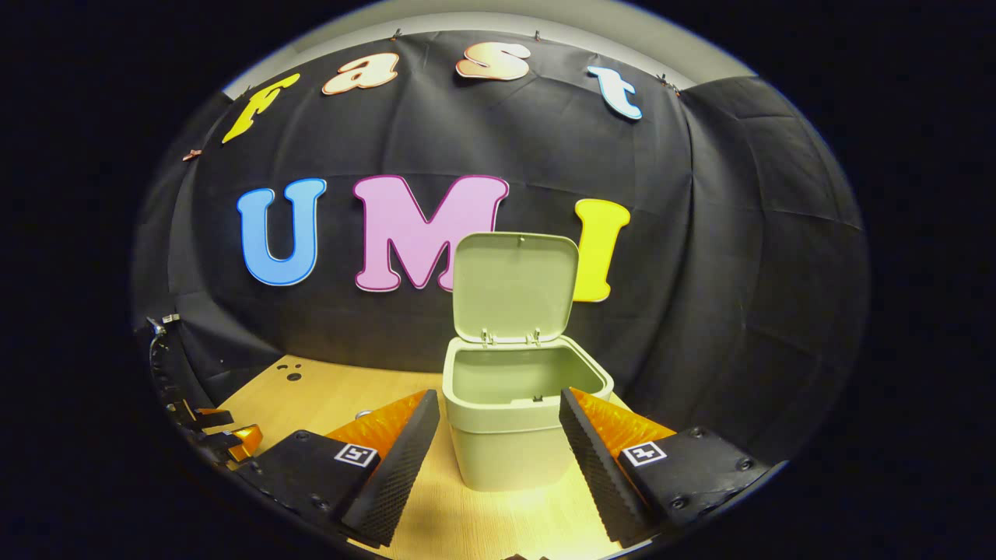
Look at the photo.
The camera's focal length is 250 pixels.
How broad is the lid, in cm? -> 18.9 cm
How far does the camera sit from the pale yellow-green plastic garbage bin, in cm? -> Approximately 43.1 cm.
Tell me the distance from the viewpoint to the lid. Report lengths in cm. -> About 36.5 cm from the camera.
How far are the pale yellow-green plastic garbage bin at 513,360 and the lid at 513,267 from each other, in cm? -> I'd say 19.3 cm.
